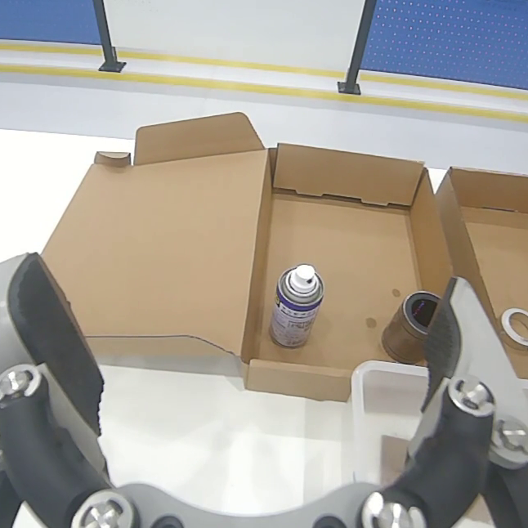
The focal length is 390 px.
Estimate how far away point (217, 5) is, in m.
2.136
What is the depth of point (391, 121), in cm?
219.6
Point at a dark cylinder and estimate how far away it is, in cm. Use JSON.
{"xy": [409, 338], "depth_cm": 39.0}
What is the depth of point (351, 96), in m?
2.308
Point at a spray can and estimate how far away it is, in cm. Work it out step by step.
Position in the image: (297, 308)
Opposite edges: (275, 302), (318, 309)
Span in pixels = √((318 − 275)² + (309 − 302)²) = 44 px
Real span ≈ 4.1 cm
Distance = focal length × real span / span in pixels = 390 × 4.1 / 44 = 36.3 cm
